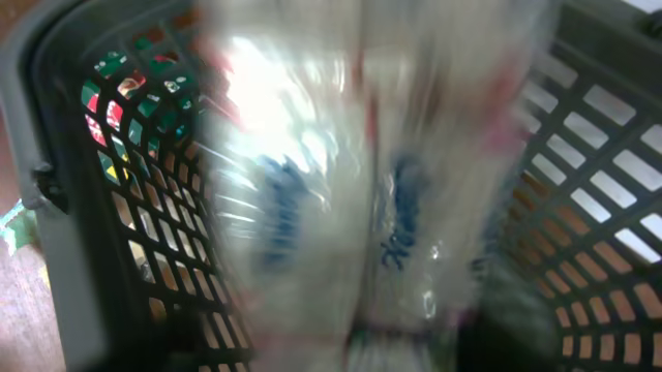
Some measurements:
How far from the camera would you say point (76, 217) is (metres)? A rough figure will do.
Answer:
About 0.15 m.
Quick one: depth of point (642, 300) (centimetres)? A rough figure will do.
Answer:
Looks like 23 cm.
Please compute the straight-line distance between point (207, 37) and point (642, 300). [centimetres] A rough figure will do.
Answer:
About 39 cm.
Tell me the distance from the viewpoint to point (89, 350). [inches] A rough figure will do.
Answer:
5 in.
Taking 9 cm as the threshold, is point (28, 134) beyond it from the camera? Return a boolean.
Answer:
true
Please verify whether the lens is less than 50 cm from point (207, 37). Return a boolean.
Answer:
true
